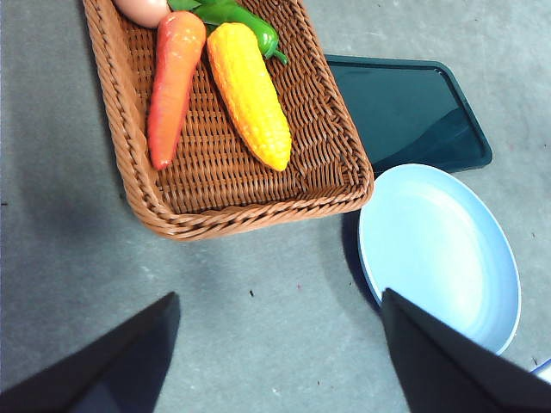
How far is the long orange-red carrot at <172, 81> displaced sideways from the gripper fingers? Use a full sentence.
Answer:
The lateral move that lines the hand up with the long orange-red carrot at <172, 81> is 8.7 centimeters to the left.
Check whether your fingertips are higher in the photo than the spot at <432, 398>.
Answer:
Yes.
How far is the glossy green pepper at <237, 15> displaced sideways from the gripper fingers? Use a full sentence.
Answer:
The lateral move that lines the hand up with the glossy green pepper at <237, 15> is 4.3 centimeters to the left.
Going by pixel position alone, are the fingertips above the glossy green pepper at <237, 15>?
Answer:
No.
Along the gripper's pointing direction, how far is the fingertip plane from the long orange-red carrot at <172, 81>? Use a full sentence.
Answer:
Counting only the direction the gripper points, the long orange-red carrot at <172, 81> is ahead of the jaw tips by 21.9 centimeters.
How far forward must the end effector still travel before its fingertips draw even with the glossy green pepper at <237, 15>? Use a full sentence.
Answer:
Moving straight along its axis, the tool tip reaches the level of the glossy green pepper at <237, 15> after 30.2 centimeters.
